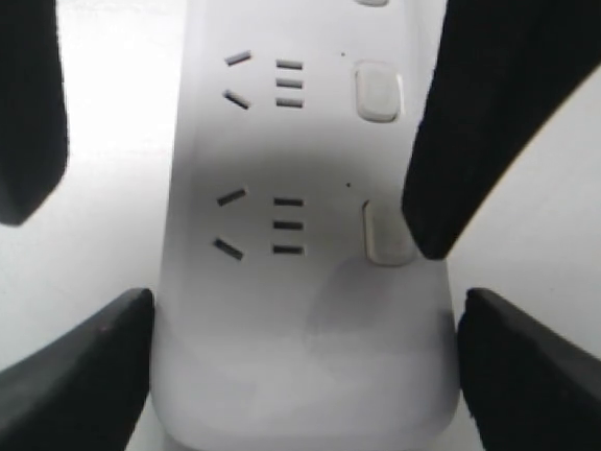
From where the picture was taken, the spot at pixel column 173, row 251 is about 11.2 cm away.
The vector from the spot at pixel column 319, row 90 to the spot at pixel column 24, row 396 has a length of 9.4 cm.
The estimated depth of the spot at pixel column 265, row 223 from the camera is 11.6 cm.
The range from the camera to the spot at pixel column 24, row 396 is 7.3 cm.
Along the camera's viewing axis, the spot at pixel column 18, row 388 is 7.5 cm out.
